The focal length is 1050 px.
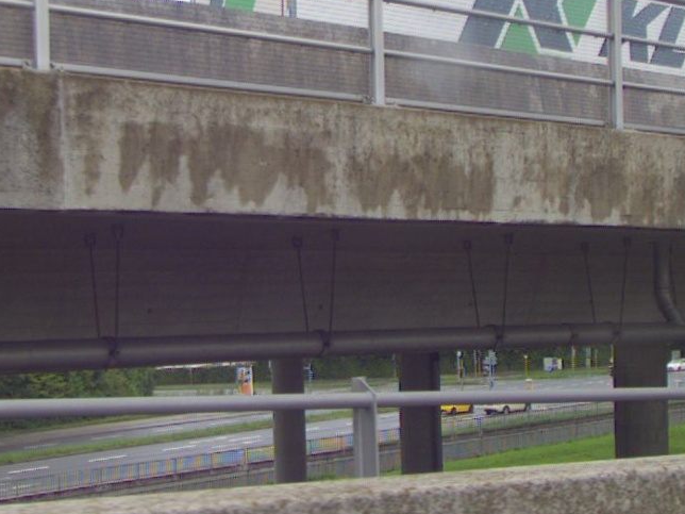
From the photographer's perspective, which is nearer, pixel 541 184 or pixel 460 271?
pixel 541 184

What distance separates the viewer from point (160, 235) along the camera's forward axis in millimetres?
9069

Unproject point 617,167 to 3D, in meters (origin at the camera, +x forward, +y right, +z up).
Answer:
(8.02, 1.97, 0.61)

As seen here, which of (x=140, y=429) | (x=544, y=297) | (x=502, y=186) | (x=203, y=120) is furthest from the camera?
(x=140, y=429)

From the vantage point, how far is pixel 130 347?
7.79m

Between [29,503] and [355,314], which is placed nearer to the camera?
[355,314]

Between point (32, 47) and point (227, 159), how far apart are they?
1.45m

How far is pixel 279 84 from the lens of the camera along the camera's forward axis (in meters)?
6.50

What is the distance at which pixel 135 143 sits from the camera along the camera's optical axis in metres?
5.61

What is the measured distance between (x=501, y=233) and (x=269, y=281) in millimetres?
2262

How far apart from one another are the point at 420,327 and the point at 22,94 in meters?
5.18

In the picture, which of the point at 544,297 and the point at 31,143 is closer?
the point at 31,143

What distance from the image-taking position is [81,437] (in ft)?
239

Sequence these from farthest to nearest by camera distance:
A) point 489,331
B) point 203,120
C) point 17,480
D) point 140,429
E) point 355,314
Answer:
point 140,429 > point 17,480 > point 355,314 > point 489,331 > point 203,120

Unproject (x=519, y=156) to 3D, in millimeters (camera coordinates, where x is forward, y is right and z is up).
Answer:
(7389, 1171, 642)

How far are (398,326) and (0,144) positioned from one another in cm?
501

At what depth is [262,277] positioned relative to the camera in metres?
10.2

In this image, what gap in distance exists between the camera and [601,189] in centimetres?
787

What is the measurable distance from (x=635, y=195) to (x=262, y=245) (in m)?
3.53

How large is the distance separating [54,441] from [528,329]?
216ft

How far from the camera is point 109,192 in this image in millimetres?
5479

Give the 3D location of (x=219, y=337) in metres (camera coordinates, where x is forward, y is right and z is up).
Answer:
(8.30, -0.99, -0.62)

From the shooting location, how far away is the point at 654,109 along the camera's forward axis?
10668mm
